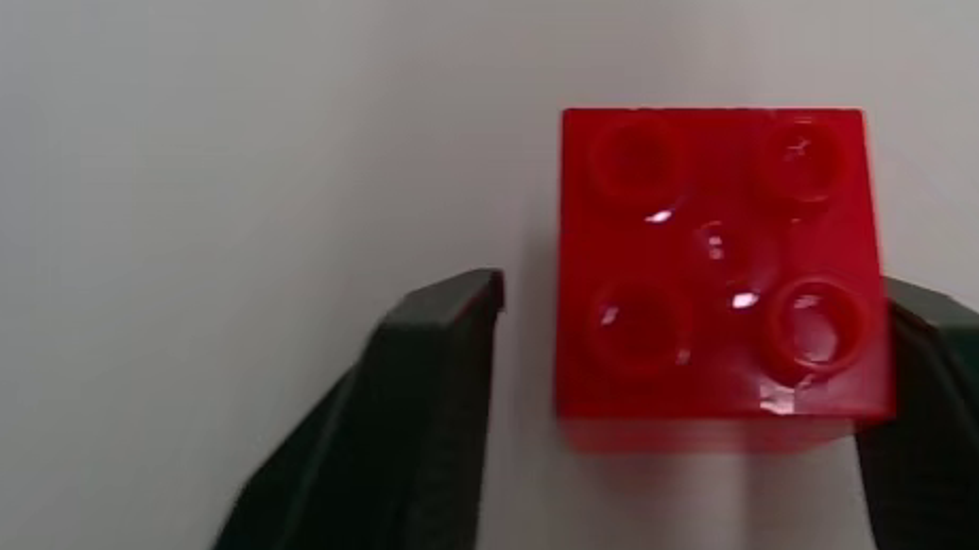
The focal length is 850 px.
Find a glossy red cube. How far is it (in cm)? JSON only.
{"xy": [723, 272], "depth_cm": 8.0}
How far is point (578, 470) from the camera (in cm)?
10.5
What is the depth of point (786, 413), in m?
0.077
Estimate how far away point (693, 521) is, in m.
0.103
